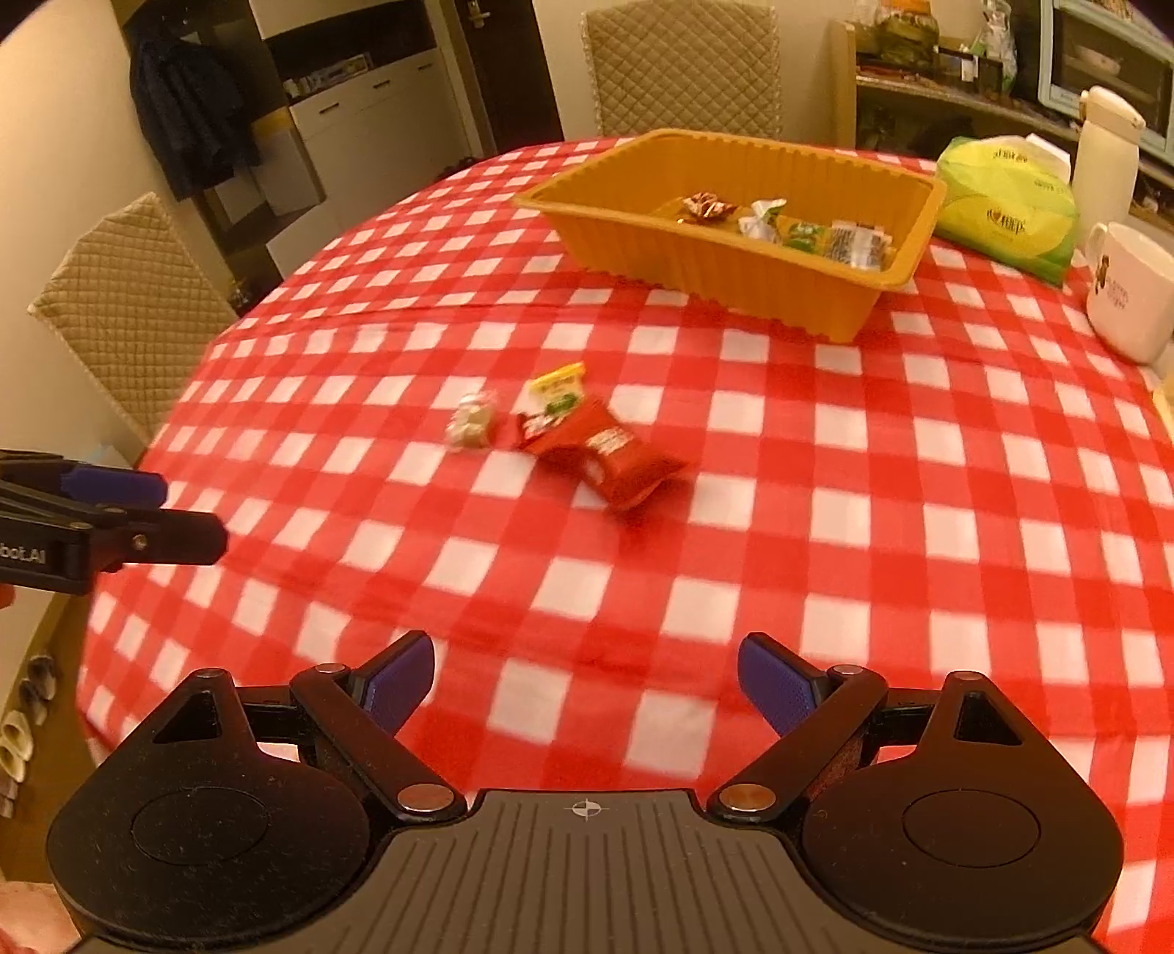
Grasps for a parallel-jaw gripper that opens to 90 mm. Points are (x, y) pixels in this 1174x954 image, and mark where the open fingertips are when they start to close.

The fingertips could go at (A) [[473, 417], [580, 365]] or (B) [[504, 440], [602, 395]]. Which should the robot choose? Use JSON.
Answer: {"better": "B", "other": "slips"}

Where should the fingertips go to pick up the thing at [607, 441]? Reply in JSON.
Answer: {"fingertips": [[508, 473], [628, 410]]}

